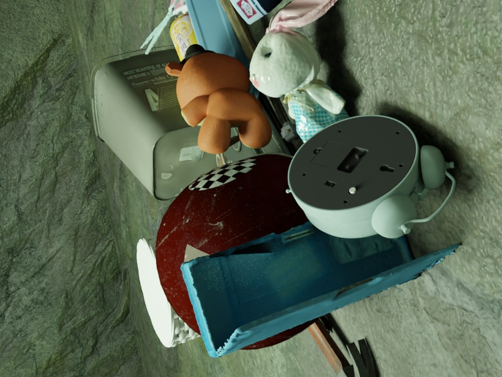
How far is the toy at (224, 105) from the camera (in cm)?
72.8
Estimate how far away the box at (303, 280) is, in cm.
50.9
